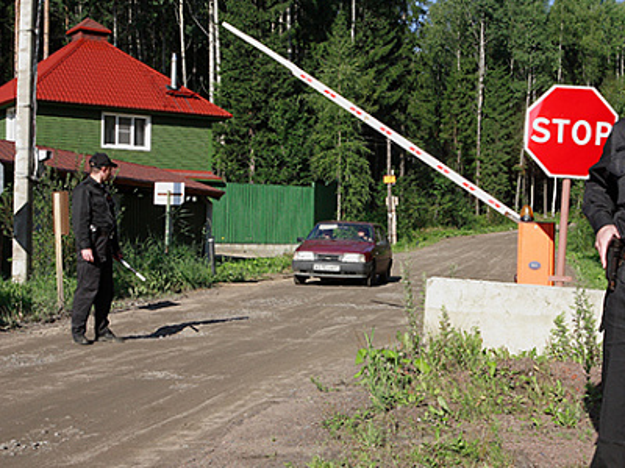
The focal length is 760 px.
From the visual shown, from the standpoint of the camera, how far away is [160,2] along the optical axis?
48.6 metres

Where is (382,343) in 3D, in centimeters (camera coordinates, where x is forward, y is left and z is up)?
(860, -79, -125)

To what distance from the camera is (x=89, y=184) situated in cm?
843

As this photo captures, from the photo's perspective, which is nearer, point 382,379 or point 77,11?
point 382,379

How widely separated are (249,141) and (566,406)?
1474 inches

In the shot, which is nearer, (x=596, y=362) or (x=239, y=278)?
(x=596, y=362)

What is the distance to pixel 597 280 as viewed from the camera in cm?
1426

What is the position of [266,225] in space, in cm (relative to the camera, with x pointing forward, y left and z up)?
(3418, 204, 38)

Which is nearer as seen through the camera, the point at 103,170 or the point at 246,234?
the point at 103,170

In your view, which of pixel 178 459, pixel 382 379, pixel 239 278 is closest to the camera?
pixel 178 459

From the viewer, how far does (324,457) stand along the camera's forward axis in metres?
4.38

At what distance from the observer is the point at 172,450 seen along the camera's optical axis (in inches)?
187

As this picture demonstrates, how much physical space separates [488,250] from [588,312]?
84.0ft

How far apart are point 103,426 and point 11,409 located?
877mm

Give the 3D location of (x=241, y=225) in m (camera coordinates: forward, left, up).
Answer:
(33.85, 3.11, 0.38)

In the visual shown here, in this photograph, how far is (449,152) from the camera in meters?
60.5

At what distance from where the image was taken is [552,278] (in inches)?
265

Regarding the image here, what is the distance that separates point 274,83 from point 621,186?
40.1 metres

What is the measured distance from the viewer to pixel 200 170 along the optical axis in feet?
101

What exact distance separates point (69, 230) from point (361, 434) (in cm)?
912

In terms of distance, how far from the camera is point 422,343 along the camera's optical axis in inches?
243

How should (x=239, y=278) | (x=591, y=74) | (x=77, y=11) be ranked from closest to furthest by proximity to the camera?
(x=239, y=278) < (x=77, y=11) < (x=591, y=74)

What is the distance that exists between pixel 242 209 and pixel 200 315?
22.8 meters
